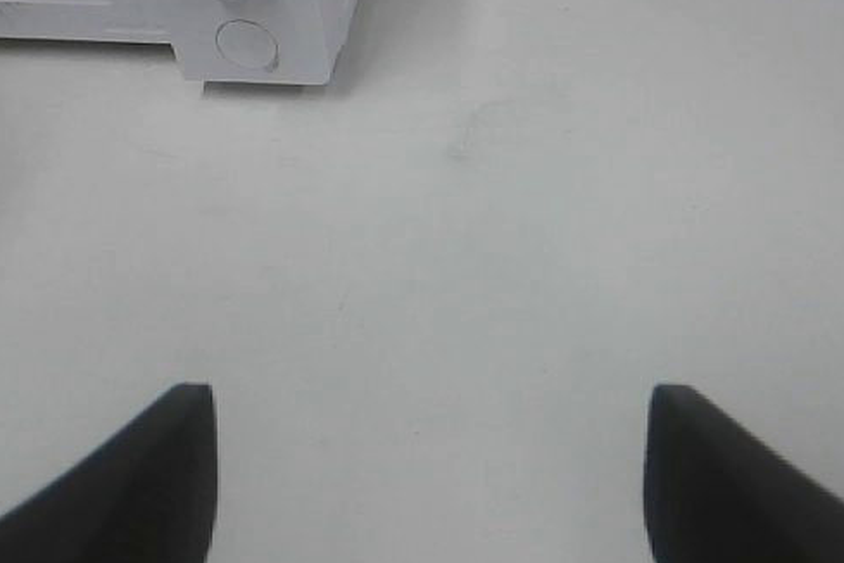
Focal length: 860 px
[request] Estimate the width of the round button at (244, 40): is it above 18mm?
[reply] yes
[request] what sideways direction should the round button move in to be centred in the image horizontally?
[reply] right
